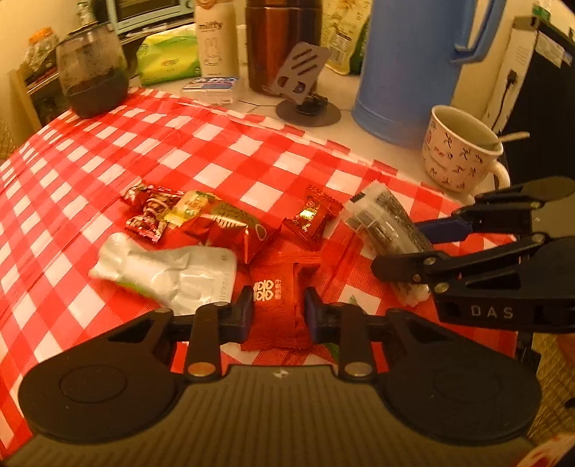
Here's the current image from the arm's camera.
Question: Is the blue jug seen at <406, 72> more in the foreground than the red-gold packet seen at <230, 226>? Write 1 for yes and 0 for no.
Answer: 0

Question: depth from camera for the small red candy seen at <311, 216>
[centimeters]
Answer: 19.8 centimeters

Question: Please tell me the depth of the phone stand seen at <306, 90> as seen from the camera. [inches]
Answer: 11.1 inches

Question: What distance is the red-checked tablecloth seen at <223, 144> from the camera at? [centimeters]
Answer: 28.2 centimeters

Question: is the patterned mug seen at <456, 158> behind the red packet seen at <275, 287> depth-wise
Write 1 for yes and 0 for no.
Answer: 1

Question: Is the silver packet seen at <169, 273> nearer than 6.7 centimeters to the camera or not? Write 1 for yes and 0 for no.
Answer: 0

